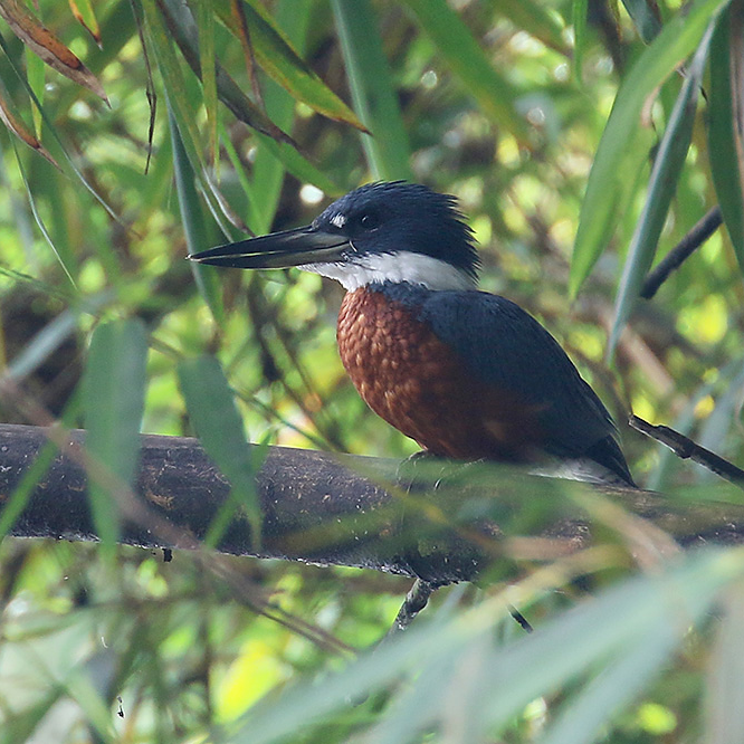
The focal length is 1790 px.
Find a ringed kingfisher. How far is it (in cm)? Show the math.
Position in the image: (440, 335)
Endpoints: (313, 221), (631, 486)
Size in the image = √((631 − 313)² + (486 − 221)²) = 414 px
Physical size ≈ 27.5 cm
Depth = focal length × physical size / size in the image = 1790 × 27.5 / 414 = 118.9 cm
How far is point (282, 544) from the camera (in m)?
0.962
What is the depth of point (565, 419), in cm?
118.0
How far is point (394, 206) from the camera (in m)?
1.284
